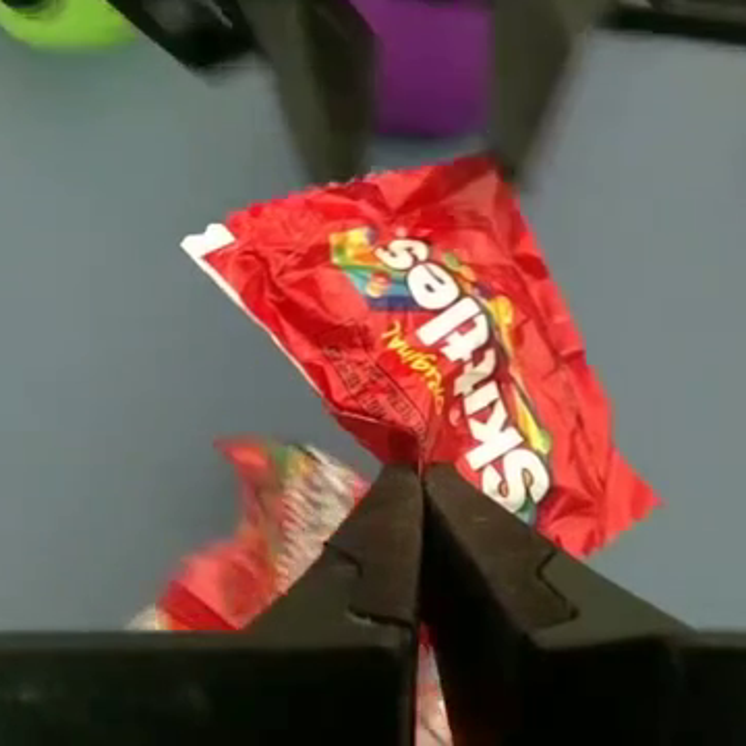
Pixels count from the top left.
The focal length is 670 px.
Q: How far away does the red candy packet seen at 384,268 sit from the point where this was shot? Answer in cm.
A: 13.0 cm.
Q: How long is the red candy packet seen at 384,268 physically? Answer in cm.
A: 9.6 cm.
